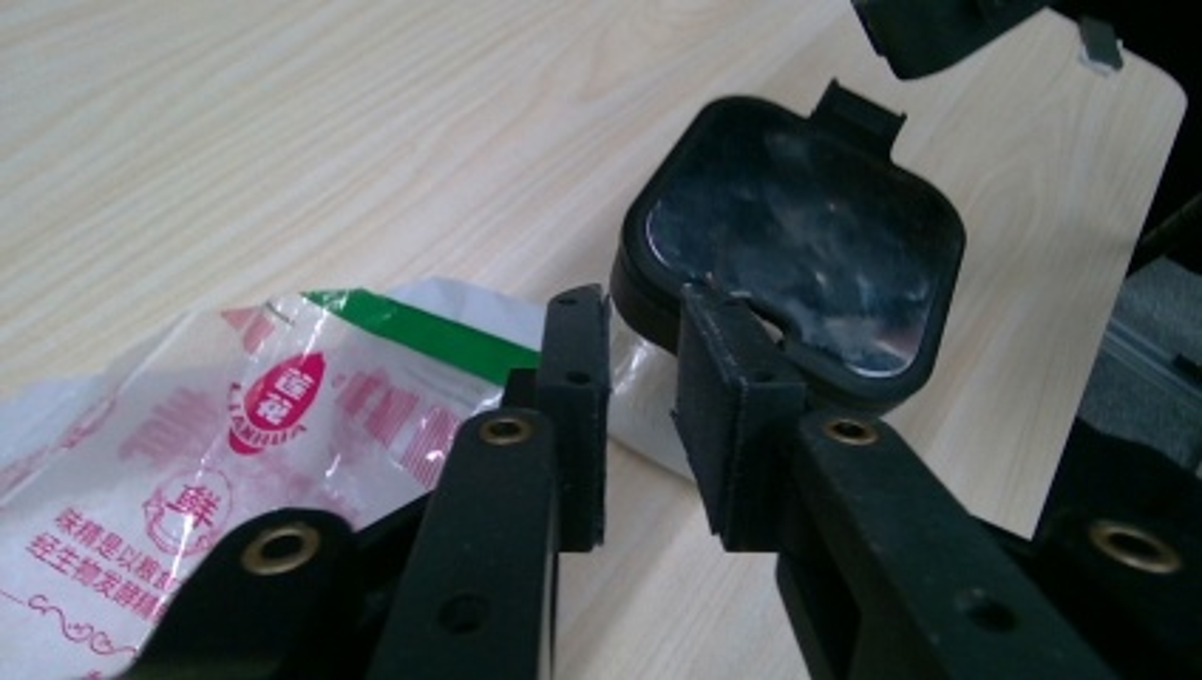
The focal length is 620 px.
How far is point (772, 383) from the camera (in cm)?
7.4
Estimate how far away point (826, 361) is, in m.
0.124
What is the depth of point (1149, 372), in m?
1.152
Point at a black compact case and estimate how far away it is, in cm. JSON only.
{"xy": [778, 216], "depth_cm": 14.2}
